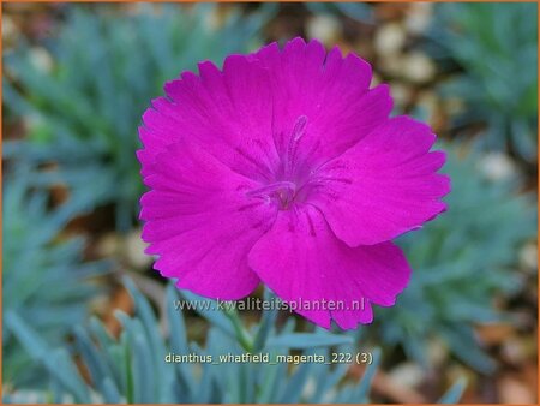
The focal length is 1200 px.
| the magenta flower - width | 1.0 in. |
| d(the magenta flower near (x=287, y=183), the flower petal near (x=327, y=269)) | 0.4 in. |
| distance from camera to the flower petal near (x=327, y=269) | 4.1 in. |
